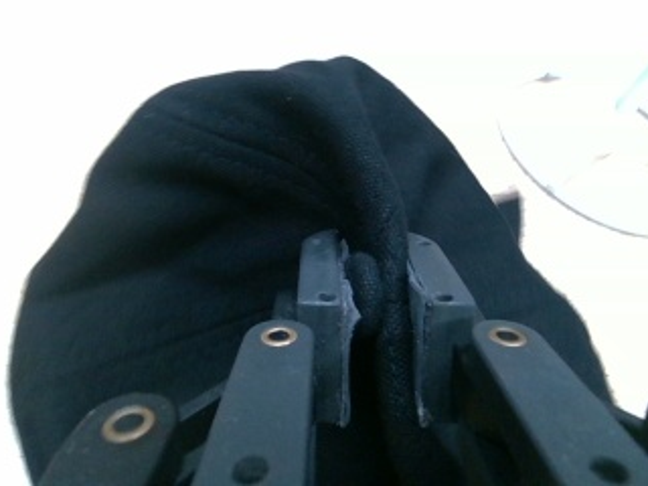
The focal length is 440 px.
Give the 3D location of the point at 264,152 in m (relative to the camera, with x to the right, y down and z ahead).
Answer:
(-0.018, -0.026, 0.129)

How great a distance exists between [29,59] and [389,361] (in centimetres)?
24.6

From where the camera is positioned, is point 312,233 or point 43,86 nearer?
point 312,233

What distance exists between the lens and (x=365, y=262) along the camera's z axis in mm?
97

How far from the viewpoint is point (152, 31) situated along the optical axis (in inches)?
10.08

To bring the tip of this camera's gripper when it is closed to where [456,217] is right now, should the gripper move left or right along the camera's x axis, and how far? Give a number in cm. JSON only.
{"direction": "right", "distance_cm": 4.5}

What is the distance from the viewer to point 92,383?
0.398ft

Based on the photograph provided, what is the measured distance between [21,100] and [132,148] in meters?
0.119

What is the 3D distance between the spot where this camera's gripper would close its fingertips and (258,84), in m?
0.060

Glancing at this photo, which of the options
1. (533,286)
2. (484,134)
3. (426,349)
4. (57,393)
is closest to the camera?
(426,349)

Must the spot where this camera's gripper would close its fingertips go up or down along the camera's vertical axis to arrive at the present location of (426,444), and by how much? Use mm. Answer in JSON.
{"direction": "down", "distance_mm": 31}

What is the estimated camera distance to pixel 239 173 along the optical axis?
13.2 centimetres

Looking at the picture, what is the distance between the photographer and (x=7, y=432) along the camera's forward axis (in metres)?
0.132

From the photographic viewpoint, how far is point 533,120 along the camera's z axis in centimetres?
27.9

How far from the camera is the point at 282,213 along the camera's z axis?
138 mm

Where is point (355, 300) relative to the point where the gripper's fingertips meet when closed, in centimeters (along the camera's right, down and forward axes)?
(-0.2, 0.5, -2.1)

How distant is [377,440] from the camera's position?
9.4 cm

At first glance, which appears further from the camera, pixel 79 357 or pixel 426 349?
pixel 79 357

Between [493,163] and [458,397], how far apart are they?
19.9cm

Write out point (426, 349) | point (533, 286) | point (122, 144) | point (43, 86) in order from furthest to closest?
1. point (43, 86)
2. point (533, 286)
3. point (122, 144)
4. point (426, 349)

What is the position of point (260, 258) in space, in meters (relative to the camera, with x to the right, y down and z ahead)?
(-0.020, 0.005, 0.140)

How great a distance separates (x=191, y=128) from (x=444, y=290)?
0.296 ft

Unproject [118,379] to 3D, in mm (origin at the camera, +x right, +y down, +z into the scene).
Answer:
(-58, 39, 123)

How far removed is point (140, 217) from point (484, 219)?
0.132 m

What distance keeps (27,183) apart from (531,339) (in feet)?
0.663

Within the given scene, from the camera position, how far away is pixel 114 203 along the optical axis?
0.455ft

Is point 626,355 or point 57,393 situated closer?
point 57,393
